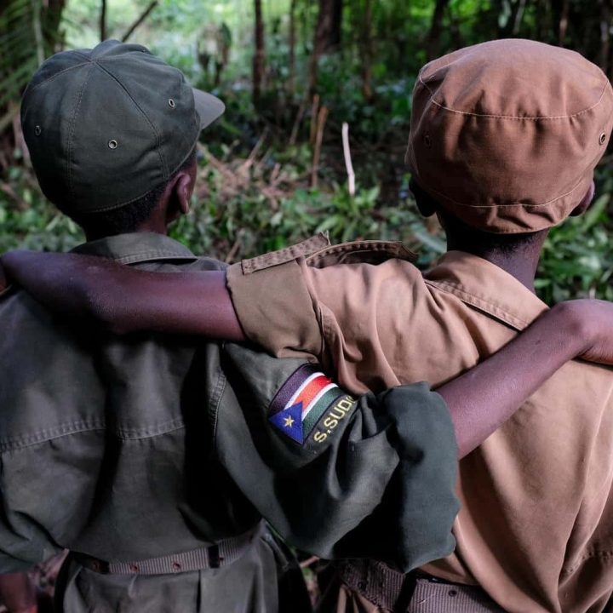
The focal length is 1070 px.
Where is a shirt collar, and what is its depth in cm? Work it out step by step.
Pixel: (137, 248)
Endpoints: (72, 249), (197, 258)
Apparent size = sqrt((197 - 72)^2 + (258 - 249)^2) = 125 px
Physical size: about 13.3 cm
Distance from the camera = focal length * physical size / apparent size = 1070 * 13.3 / 125 = 113.8 cm
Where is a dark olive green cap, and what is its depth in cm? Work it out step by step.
Pixel: (110, 125)
Endpoints: (30, 152), (210, 94)
Apparent size = sqrt((210 - 30)^2 + (152 - 94)^2) = 189 px
Physical size: about 19.3 cm
Distance from the camera = focal length * physical size / apparent size = 1070 * 19.3 / 189 = 109.3 cm
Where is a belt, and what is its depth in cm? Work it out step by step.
Pixel: (178, 559)
Endpoints: (81, 564), (261, 534)
Apparent size = sqrt((261 - 81)^2 + (564 - 534)^2) = 182 px
Physical size: about 20.4 cm
Distance from the camera = focal length * physical size / apparent size = 1070 * 20.4 / 182 = 119.9 cm
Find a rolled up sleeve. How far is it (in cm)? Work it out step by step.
Pixel: (346, 468)
Endpoints: (218, 415), (455, 512)
Apparent size = sqrt((455 - 218)^2 + (512 - 415)^2) = 256 px
Physical size: about 23.5 cm
Distance from the camera = focal length * physical size / apparent size = 1070 * 23.5 / 256 = 98.2 cm
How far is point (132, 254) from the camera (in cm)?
113.8
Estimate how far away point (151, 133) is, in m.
1.09
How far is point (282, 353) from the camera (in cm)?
102.8
